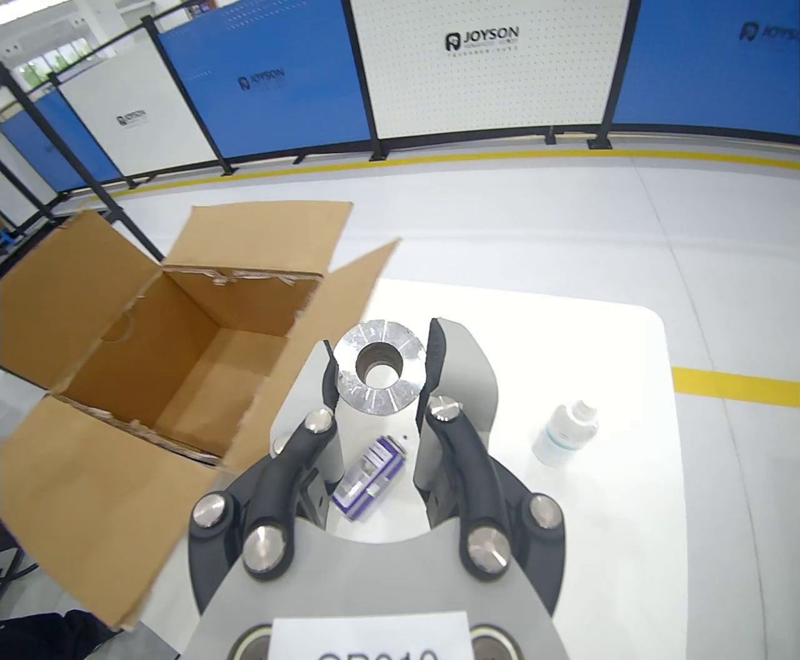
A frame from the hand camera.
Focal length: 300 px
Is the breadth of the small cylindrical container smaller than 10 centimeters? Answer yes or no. Yes
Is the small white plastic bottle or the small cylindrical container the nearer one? small white plastic bottle
